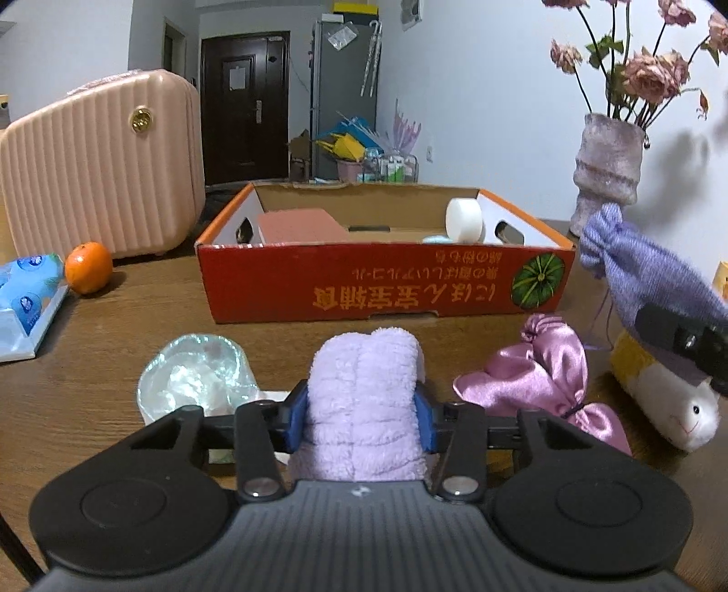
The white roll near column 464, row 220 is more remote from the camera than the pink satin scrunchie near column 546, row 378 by 26.8 cm.
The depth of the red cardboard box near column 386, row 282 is 26.4 cm.
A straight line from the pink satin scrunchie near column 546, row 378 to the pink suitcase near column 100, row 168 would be 47.0 cm long.
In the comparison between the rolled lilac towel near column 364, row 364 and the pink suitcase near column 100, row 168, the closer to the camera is the rolled lilac towel.
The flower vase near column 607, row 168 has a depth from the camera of 44.0 cm.
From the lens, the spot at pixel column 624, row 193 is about 44.2 cm away.
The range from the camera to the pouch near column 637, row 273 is 13.5 cm.
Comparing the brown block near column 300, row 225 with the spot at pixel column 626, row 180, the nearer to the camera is the brown block near column 300, row 225.
